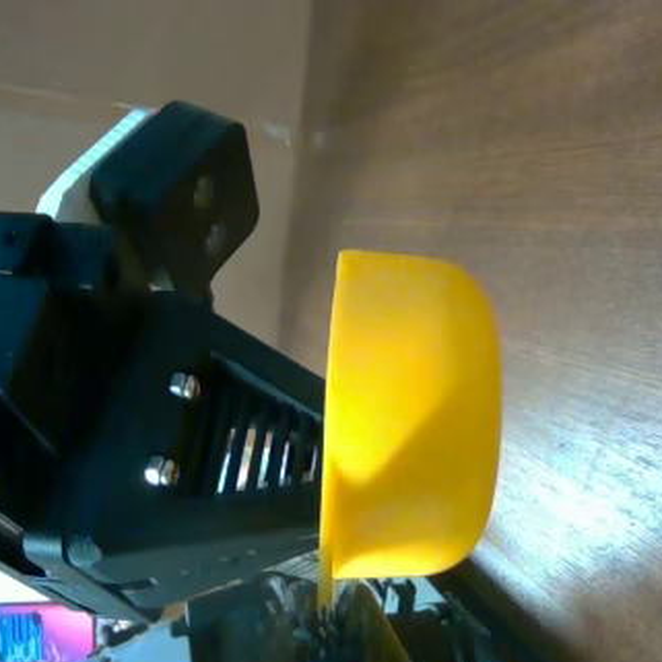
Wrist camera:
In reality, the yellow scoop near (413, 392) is 27 mm wide.
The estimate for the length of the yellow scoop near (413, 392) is 52 mm.
